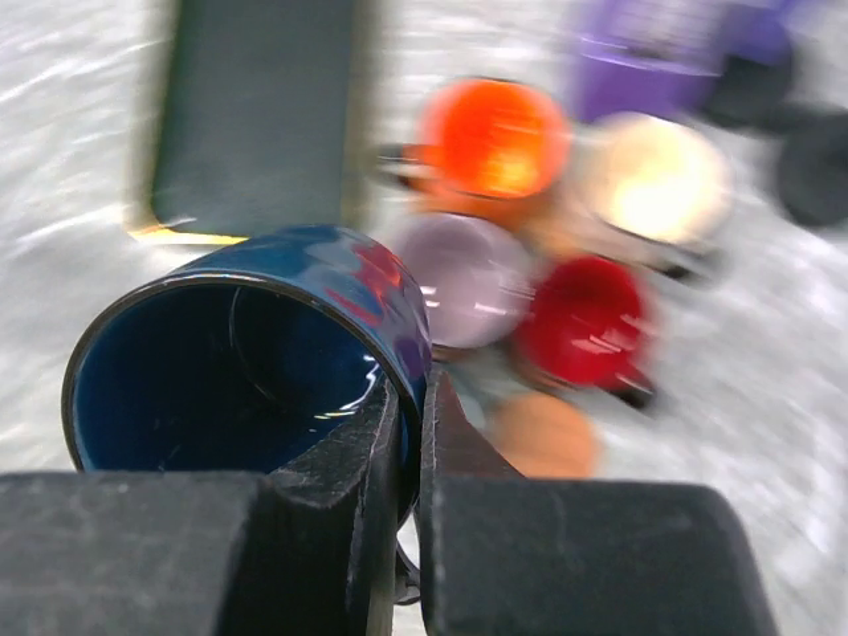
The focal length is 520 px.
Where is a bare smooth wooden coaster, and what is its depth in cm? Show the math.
Position in the image: (543, 436)
Opposite edges: (492, 435), (595, 435)
Apparent size = 595 − 492 = 103 px
Real size ≈ 8.0 cm
Distance = focal length × real size / apparent size = 520 × 8.0 / 103 = 40.4 cm
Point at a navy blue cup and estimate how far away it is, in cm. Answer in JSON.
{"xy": [225, 365], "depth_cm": 18.2}
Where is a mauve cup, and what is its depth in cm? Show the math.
Position in the image: (469, 265)
Opposite edges: (444, 214), (495, 339)
Apparent size = √((495 − 444)² + (339 − 214)²) = 135 px
Real size ≈ 8.8 cm
Distance = focal length × real size / apparent size = 520 × 8.8 / 135 = 33.9 cm
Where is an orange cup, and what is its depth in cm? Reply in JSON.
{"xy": [486, 158], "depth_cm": 35.5}
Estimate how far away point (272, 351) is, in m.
0.190
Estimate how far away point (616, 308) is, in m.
0.348
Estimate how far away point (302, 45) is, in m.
0.459
